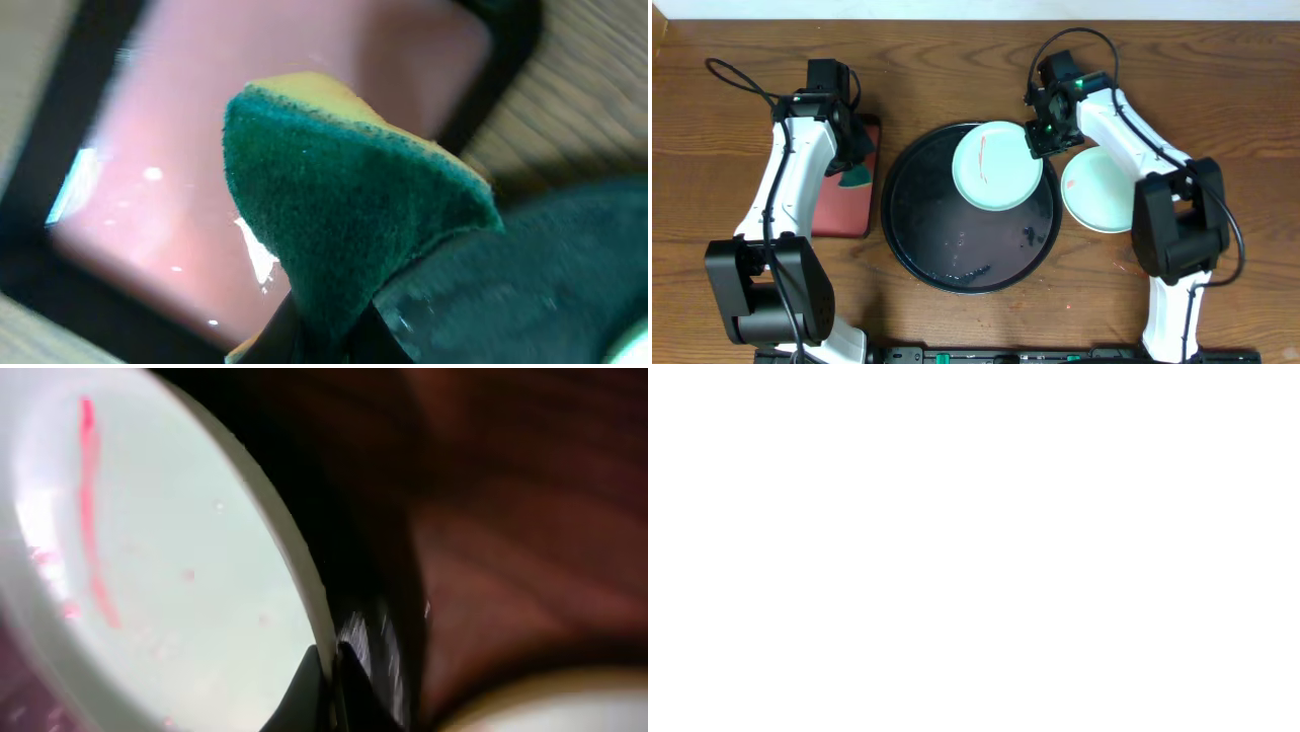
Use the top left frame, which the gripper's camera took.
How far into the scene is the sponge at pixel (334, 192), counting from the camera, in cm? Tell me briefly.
Estimated at 6.8 centimetres.

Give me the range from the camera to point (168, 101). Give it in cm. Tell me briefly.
19.0 centimetres.

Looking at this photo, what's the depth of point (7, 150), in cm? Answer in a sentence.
It's roughly 20.6 centimetres from the lens.

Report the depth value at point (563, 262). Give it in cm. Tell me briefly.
About 19.6 centimetres from the camera.

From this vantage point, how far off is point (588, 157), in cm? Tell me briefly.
18.6 centimetres, roughly.

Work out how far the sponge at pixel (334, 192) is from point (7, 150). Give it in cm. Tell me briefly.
approx 24.7 centimetres

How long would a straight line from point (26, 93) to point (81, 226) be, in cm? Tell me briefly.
Somewhere around 8.6 centimetres.

